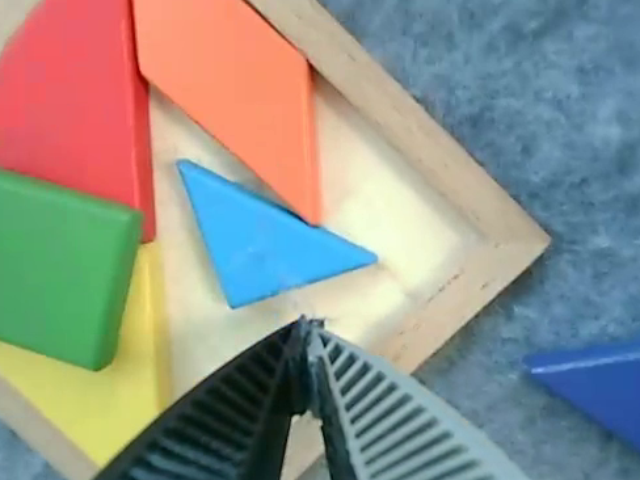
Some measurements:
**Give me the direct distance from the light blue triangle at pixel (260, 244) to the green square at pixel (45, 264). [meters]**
0.044 m

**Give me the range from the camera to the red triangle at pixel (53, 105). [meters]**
0.127 m

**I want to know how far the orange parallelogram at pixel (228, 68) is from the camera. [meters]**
0.121 m

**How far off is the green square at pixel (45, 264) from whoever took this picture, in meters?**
0.124 m

